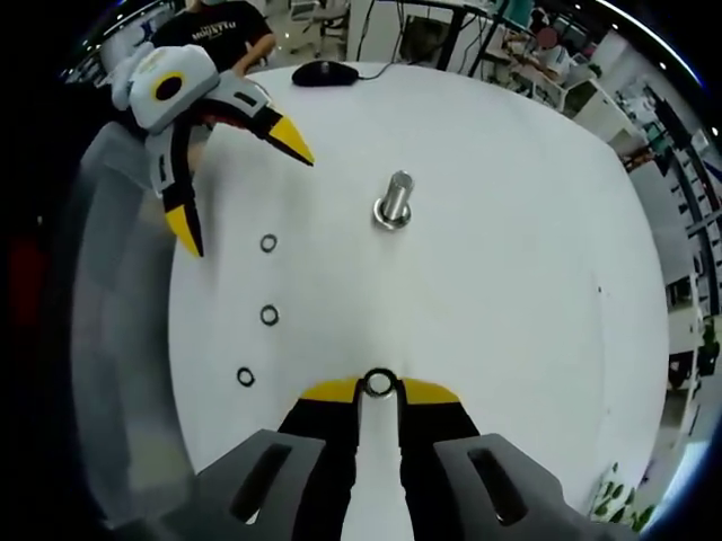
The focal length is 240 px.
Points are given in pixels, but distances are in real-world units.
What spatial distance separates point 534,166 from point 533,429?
1.256 feet

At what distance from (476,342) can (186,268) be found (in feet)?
1.021

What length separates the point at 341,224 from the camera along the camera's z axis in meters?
0.230

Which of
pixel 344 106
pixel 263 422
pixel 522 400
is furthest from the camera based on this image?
pixel 344 106

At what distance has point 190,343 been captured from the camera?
0.607 ft

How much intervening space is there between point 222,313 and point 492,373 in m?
0.272

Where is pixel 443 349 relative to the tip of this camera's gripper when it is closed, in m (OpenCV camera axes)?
(0.065, 0.007, 0.082)

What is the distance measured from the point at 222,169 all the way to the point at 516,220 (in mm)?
374

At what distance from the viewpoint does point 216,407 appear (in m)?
0.172

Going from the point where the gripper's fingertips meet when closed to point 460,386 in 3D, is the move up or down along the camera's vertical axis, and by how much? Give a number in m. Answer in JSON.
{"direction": "down", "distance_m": 0.044}

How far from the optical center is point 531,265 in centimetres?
24.1

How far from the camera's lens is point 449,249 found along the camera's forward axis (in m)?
0.234

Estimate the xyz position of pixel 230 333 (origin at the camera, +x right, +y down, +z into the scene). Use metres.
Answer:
(-0.131, 0.054, 0.193)

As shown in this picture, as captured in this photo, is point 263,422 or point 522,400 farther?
point 522,400

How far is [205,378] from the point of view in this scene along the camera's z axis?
7.02 inches

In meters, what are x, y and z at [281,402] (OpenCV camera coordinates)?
(-0.079, 0.114, 0.182)

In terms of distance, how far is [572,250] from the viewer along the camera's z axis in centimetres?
25.7

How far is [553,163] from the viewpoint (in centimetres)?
30.4

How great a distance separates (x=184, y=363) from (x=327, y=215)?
0.217 m

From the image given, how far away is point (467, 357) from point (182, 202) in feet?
0.966

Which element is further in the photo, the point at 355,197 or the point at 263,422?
the point at 355,197

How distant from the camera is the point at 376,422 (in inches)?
7.31

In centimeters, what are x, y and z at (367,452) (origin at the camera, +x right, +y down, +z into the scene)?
(-0.2, 16.3, 17.6)

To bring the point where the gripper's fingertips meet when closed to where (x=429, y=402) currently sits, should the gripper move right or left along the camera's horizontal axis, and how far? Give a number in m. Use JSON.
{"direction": "right", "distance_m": 0.020}

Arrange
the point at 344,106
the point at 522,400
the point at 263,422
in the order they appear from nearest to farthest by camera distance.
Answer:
the point at 263,422, the point at 522,400, the point at 344,106

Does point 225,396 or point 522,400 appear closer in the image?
point 225,396

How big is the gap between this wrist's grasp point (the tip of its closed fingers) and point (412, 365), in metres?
0.086
